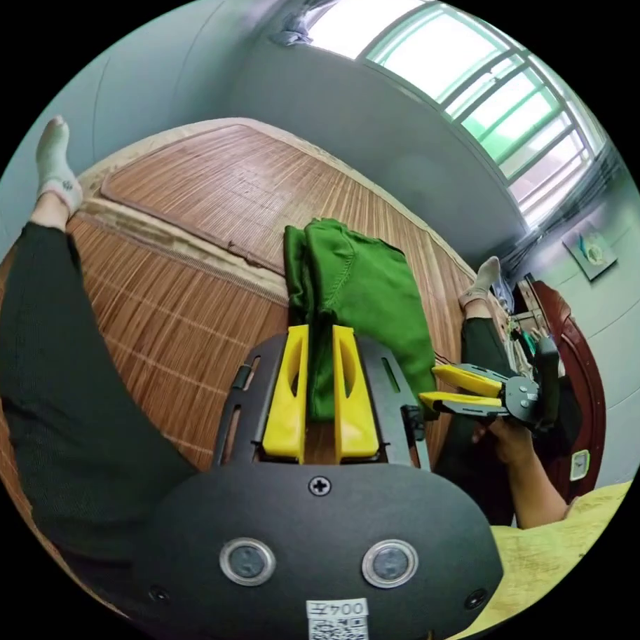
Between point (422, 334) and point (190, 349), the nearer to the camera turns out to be point (190, 349).
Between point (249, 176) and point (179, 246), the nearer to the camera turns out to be point (179, 246).
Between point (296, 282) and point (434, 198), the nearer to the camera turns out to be point (296, 282).
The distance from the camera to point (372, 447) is six centimetres.
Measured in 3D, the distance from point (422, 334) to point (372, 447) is thirty-five centimetres.
